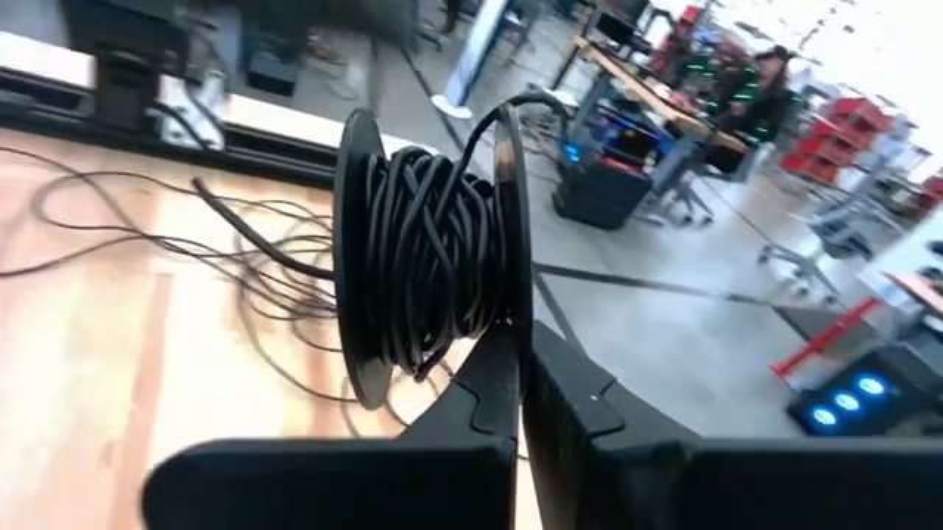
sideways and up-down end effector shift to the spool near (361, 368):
1.4 inches to the left, 0.1 inches down
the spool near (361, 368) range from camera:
4.1 inches
